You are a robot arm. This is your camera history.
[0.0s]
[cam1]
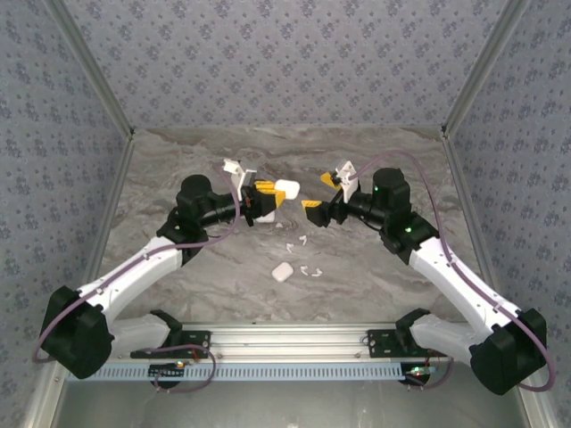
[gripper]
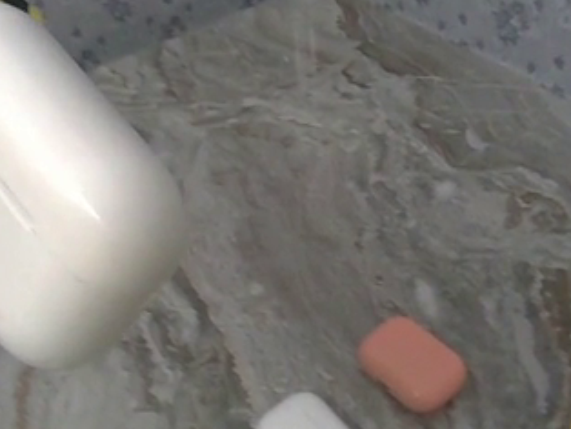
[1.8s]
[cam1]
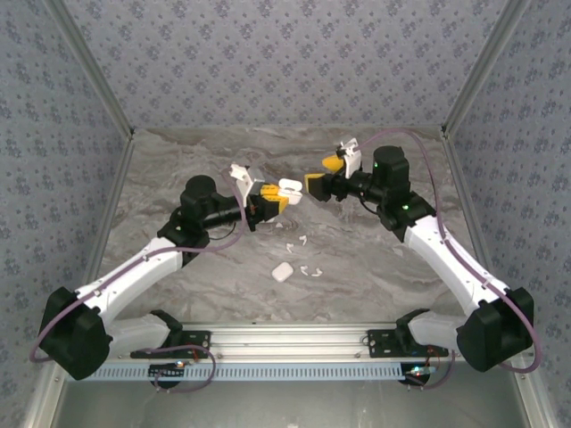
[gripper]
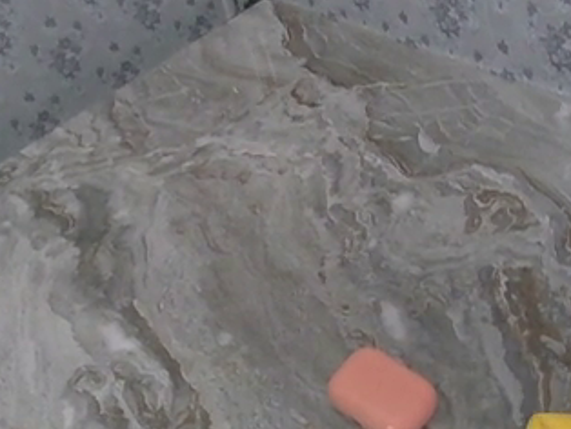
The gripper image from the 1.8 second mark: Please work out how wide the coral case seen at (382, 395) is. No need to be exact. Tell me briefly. The real width of the coral case seen at (382, 395) is roughly 6 cm.
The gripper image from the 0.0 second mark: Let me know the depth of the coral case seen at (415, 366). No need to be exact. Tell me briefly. The camera is separated from the coral case seen at (415, 366) by 41 cm.
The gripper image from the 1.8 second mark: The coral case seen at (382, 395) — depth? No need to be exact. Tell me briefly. Looking through the camera, the coral case seen at (382, 395) is about 40 cm away.
